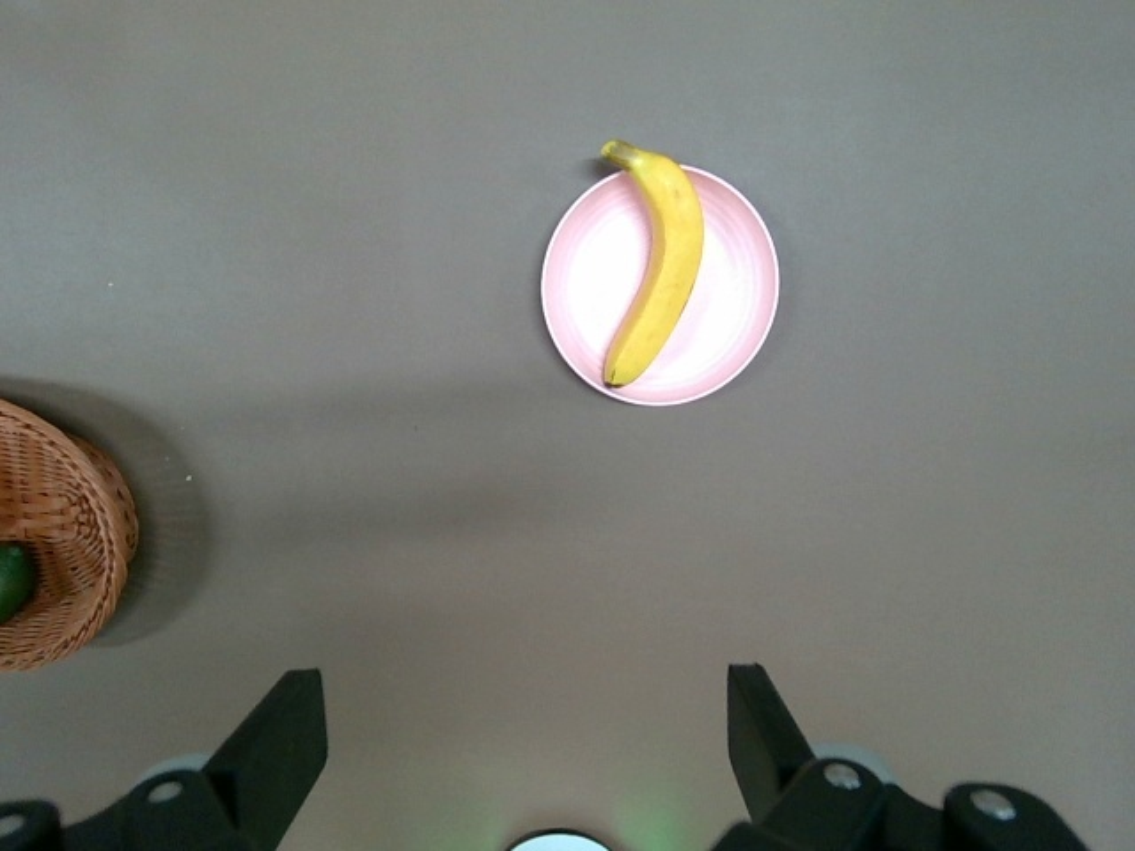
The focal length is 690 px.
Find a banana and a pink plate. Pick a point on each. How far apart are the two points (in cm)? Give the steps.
Banana: pixel (664, 185), depth ~ 52.8 cm
Pink plate: pixel (600, 240), depth ~ 57.6 cm
Difference across the image ~ 5.6 cm
Depth difference = 57.6 - 52.8 = 4.8 cm
Total distance = sqrt(difference across the image**2 + depth difference**2) = sqrt(5.6**2 + 4.8**2) = 7.4 cm
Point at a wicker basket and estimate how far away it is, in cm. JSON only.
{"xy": [64, 495], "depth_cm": 58.9}
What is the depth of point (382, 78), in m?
0.56
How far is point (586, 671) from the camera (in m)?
0.67
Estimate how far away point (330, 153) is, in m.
0.57
